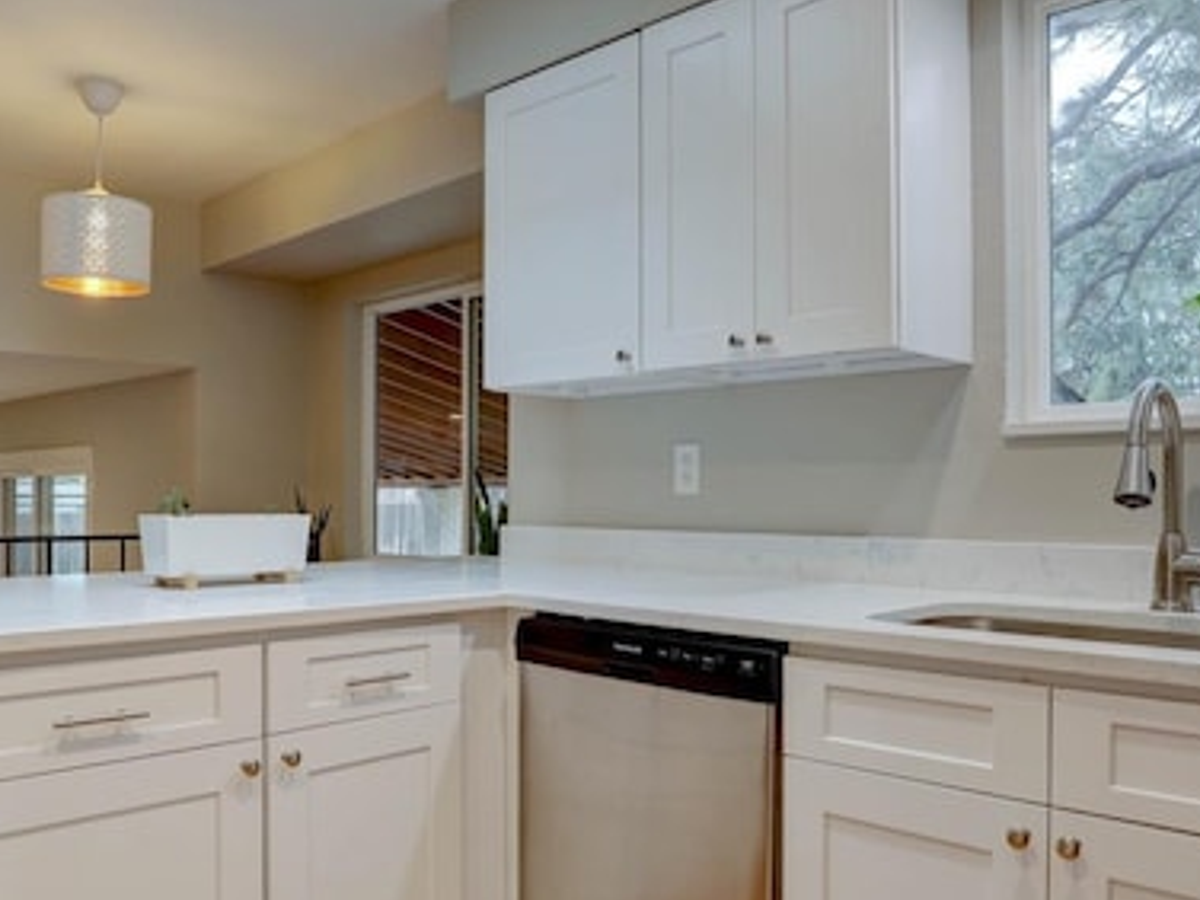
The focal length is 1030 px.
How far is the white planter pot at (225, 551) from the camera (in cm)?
201.8
